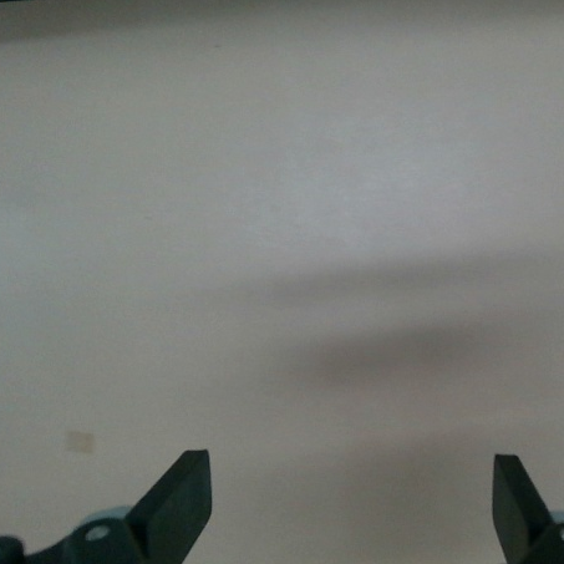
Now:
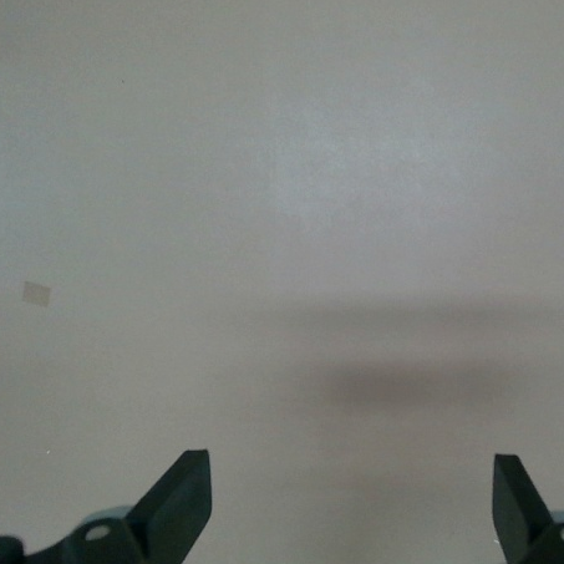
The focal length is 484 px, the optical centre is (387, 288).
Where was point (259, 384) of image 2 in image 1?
[323, 504]
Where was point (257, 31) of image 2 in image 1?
[283, 152]
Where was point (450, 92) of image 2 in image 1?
[488, 191]
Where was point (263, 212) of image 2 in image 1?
[309, 333]
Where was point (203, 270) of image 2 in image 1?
[253, 398]
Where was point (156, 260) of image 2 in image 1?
[202, 394]
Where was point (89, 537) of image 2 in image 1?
on the gripper
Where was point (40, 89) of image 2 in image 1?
[64, 235]
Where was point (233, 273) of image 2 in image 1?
[284, 397]
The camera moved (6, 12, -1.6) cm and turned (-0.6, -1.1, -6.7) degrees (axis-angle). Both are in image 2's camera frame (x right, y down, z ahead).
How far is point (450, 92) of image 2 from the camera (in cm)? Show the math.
Match in image 1: (488, 191)
Lens distortion: small
With the camera's turn undone = (488, 191) rotated by (0.6, 1.1, 6.7) degrees = (509, 198)
Parallax in y = 198 - 92 = 106 px
Pixels from centre = 198 - 288 = -90 px
Depth = (focal length · move down - pixels from centre · move ahead) / parallax = (484 · 12 - (-90) · (-1.6)) / 106 = (5808 - 144) / 106 = 5664 / 106 = 53.4 cm
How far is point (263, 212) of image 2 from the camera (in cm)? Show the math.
Match in image 1: (309, 333)
Lens distortion: small
With the camera's turn undone = (309, 333) rotated by (0.6, 1.1, 6.7) degrees = (314, 319)
Parallax in y = 319 - 212 = 107 px
Pixels from centre = 319 - 288 = 31 px
Depth = (focal length · move down - pixels from centre · move ahead) / parallax = (484 · 12 - 31 · (-1.6)) / 107 = (5808 - (-49.6)) / 107 = 5857.6 / 107 = 54.7 cm
